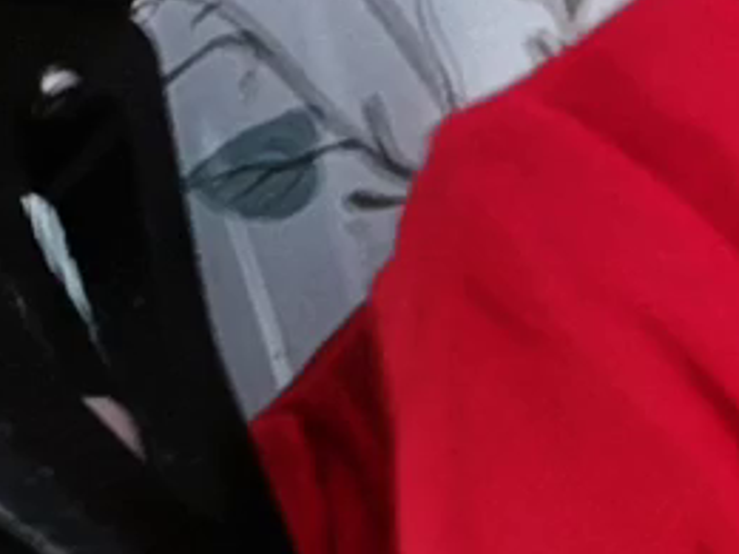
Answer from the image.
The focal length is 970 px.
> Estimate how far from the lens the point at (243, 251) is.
13.1 cm.
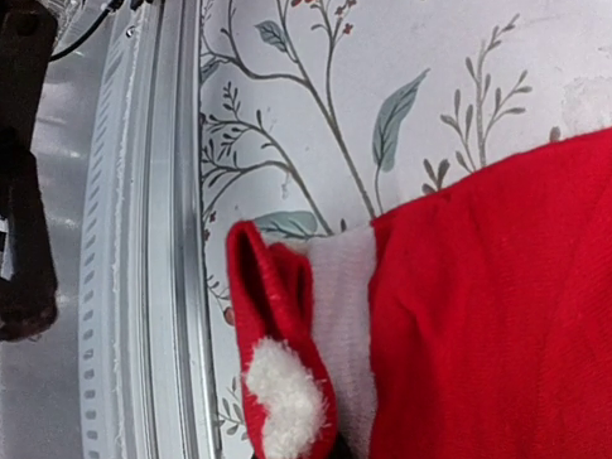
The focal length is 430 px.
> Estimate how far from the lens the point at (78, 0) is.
50.4 cm.
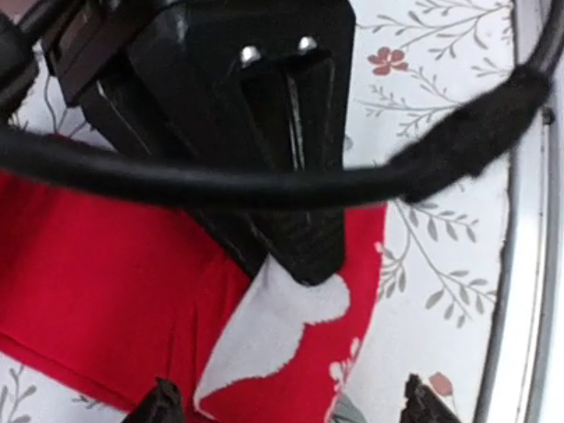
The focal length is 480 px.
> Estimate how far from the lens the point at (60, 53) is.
12.9 cm.
